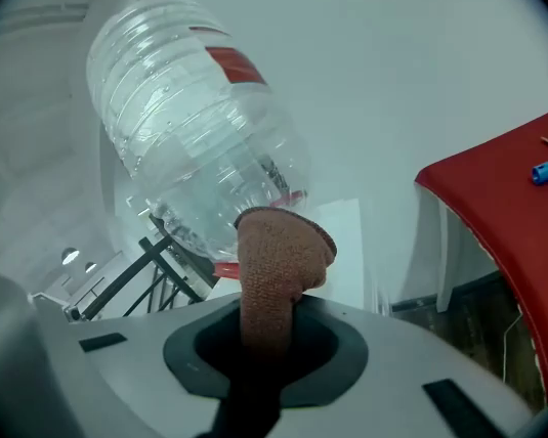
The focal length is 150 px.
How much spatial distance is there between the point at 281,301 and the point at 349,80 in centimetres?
50.4

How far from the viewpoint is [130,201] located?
262.8 centimetres

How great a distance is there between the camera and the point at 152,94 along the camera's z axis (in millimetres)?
99

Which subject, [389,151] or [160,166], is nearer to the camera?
[160,166]

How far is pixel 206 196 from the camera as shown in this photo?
0.463ft

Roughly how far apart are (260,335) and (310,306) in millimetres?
30

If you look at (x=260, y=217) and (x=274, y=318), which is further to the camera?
(x=260, y=217)

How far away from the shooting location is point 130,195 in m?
2.634

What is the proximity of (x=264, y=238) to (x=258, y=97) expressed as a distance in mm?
151

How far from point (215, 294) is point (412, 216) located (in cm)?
61.1

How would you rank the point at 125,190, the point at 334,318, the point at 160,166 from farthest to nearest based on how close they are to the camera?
the point at 125,190 > the point at 160,166 > the point at 334,318

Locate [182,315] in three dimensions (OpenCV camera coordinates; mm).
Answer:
(-45, 49, 63)

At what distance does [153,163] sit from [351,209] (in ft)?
0.987

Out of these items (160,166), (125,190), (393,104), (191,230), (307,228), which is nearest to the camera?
(307,228)

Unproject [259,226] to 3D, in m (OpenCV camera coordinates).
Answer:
(-0.008, 0.005, 0.091)

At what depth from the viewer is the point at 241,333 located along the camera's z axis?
2.84 inches

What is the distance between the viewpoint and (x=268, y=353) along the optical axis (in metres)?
0.070

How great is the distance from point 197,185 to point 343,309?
15.1 cm

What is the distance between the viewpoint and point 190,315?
0.212ft

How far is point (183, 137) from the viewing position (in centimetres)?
11.9

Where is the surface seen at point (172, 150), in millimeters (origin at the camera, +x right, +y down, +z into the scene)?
(-94, -64, 121)

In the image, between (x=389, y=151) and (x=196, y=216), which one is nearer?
(x=196, y=216)

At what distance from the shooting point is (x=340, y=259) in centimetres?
18.1
